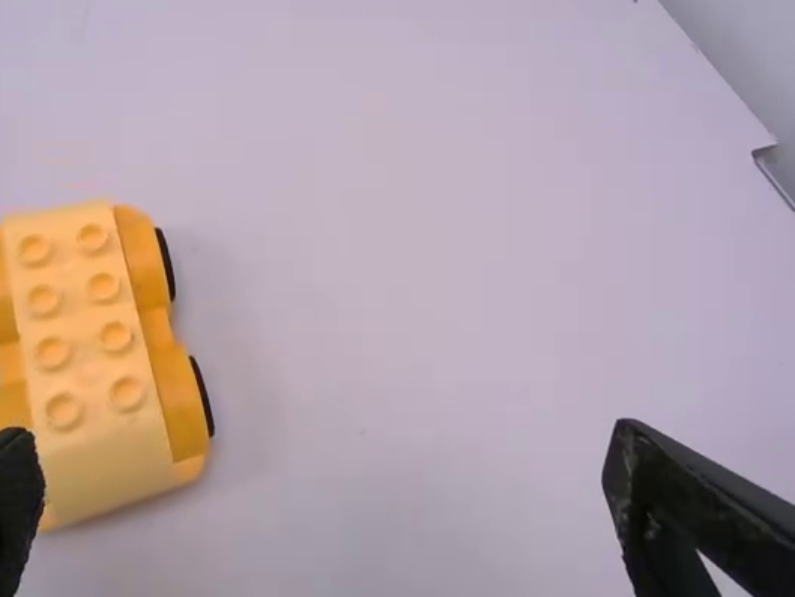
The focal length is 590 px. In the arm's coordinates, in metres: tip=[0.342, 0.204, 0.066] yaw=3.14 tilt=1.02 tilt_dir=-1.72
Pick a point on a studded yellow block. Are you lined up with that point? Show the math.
Studded yellow block: at (68, 284)
Where the gripper would land, going straight down: (243, 528)
Gap right in the picture ≈ -0.057 m
Gap up in the picture ≈ 0.057 m
Picture right, in the arm's axes = (cos(yaw), sin(yaw)) = (cos(3.14), sin(3.14)) = (-1.000, 0.002)
Picture up, in the arm's axes = (-sin(yaw), cos(yaw)) = (-0.002, -1.000)
Move = gap right * picture right + gap up * picture up = -0.057 * (-1.000, 0.002) + 0.057 * (-0.002, -1.000) = (0.057, -0.057) m
New position = tip + move = (0.342, 0.204) + (0.057, -0.057) = (0.399, 0.147) m
Distance to move = sqrt(0.057^2 + (-0.057)^2) = 0.081 m
Lined up (within 0.02 m)? 0.081 >= 0.02, so no
